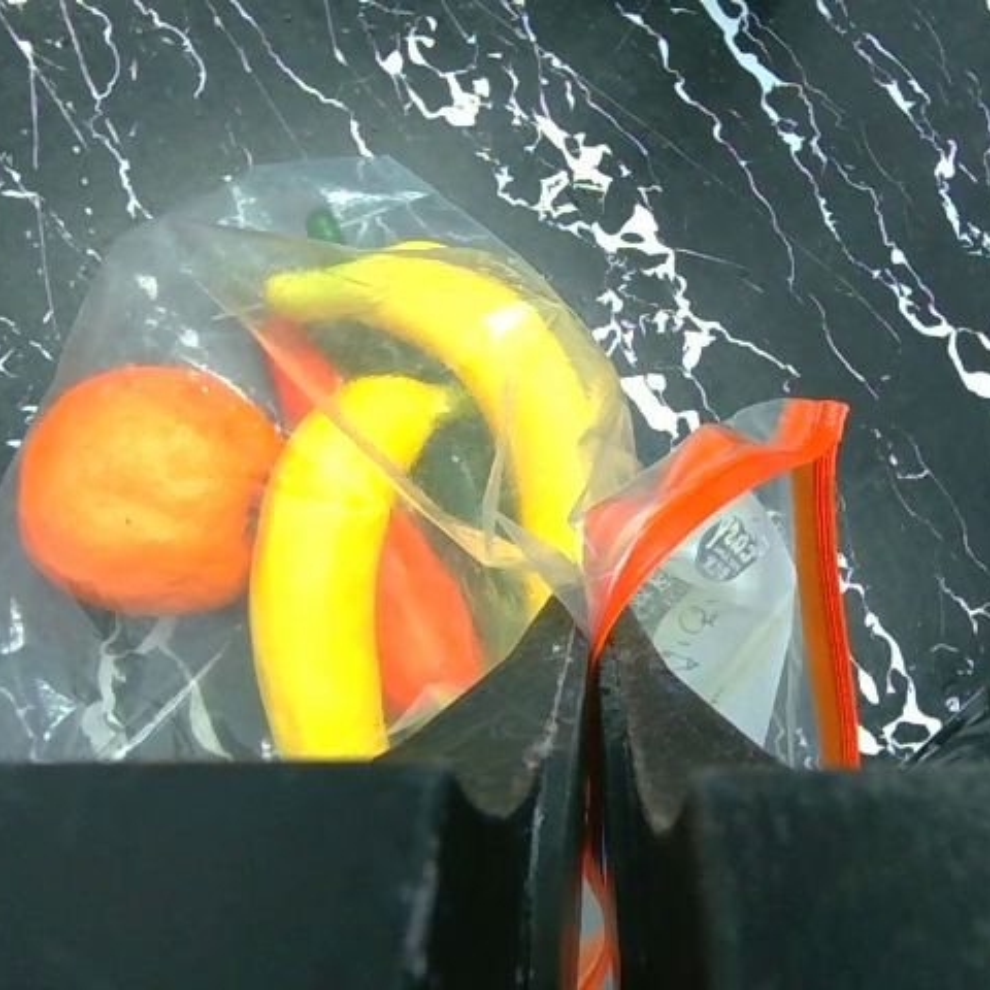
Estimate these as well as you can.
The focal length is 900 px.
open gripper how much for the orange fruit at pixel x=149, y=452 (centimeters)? 6.1
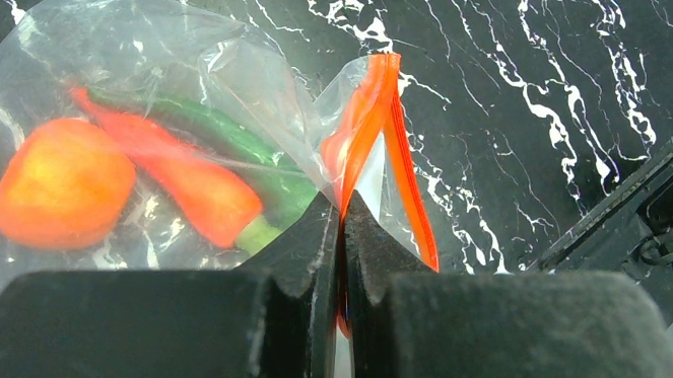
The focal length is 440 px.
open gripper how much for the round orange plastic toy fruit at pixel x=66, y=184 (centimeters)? 7.2
